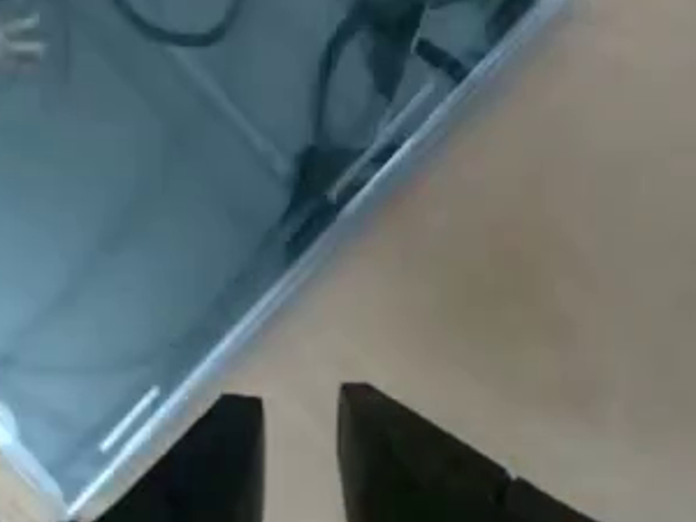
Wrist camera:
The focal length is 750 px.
Q: How far is point (407, 379) from me, looking through this camera, in inches? Roughly is fine. Reply in plain English.
A: Looking through the camera, point (407, 379) is about 5 in away.
Q: From the camera's point of view, is point (158, 214) or point (634, 75) farther away? Reply in plain English.
A: Comparing point (634, 75) with point (158, 214), the object at greater depth is point (158, 214).
Q: What's the camera depth reading for point (595, 172), in inches? Roughly is fine. Reply in plain English.
A: Relative to the camera, point (595, 172) sits at a depth of 4 in.
Q: Can you measure point (407, 379) to point (158, 214), in inches? Roughly is fine. Reply in plain English.
A: Measured in 3D, the distance from point (407, 379) to point (158, 214) is 2 in.
Q: Give me the range from the camera to point (474, 63). (Unit: inches) Roughly is fine. Reply in plain English.
A: In this image, the depth of point (474, 63) is roughly 4 in.
Q: Give me the depth of point (291, 105). (Unit: inches) Roughly is fine. Reply in plain English.
A: Point (291, 105) is at a depth of 5 in.
Q: What depth would a depth sensor at the camera report for point (395, 193), in inches? Roughly is fine. Reply in plain English.
A: The distance from the camera to point (395, 193) is 5 in.
Q: Could you tell me how far apart point (291, 105) and point (595, 172) really are, in inches? Roughly is fine. Reply in plain English.
A: The Euclidean distance from point (291, 105) to point (595, 172) measures 2 in.
